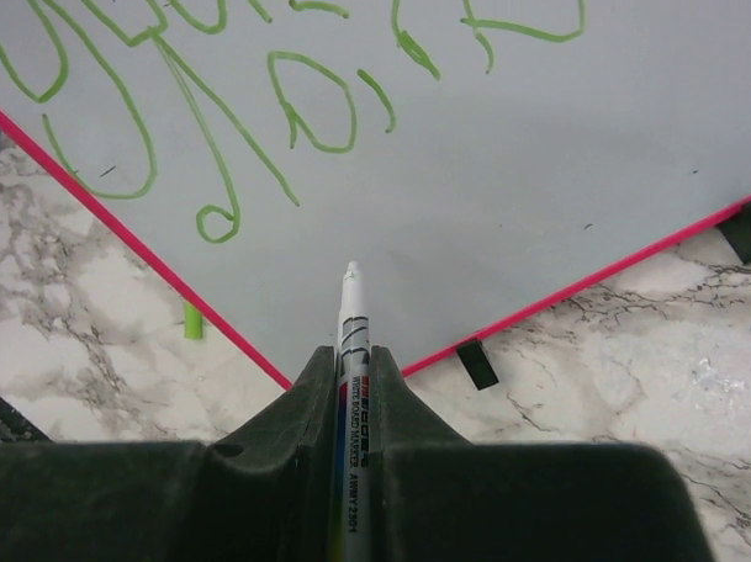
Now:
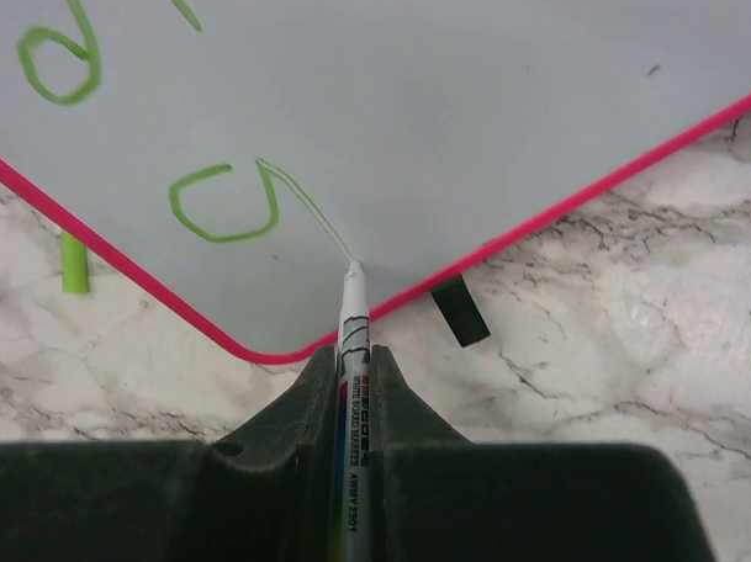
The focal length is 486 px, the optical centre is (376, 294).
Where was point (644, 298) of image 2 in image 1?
[614, 358]
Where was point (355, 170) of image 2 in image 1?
[404, 266]
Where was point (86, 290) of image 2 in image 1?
[200, 336]
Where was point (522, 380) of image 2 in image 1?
[524, 416]
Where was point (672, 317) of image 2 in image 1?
[635, 373]
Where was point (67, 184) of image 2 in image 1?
[225, 273]
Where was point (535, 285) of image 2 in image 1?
[535, 346]
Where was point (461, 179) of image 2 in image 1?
[476, 272]
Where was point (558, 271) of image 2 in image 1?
[551, 336]
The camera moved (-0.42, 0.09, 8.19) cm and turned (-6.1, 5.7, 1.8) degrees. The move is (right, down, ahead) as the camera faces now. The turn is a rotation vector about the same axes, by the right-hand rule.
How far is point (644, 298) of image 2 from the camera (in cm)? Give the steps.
In image 1: (614, 358)
Lens distortion: small
Without the rotation = (614, 358) rotated by (6.1, -5.7, -1.8) degrees = (556, 298)
Disparity in x = 556 - 644 = -88 px
Pixels from centre = 556 - 376 = 180 px
Depth = (focal length * move right - pixels from centre * move ahead) / disparity = (486 * (-0.42) - 180 * 8.19) / (-88) = (-204.12 - 1474.2) / (-88) = -1678.32 / (-88) = 19.1 cm
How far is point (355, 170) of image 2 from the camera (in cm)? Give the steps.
In image 1: (404, 266)
Lens distortion: small
Without the rotation = (404, 266) rotated by (6.1, -5.7, -1.8) degrees = (354, 213)
Disparity in y = 213 - 170 = 43 px
Pixels from centre = 213 - 294 = -81 px
Depth = (focal length * move down - pixels from centre * move ahead) / disparity = (486 * 0.09 - (-81) * 8.19) / 43 = (43.74 - (-663.39)) / 43 = 707.13 / 43 = 16.4 cm
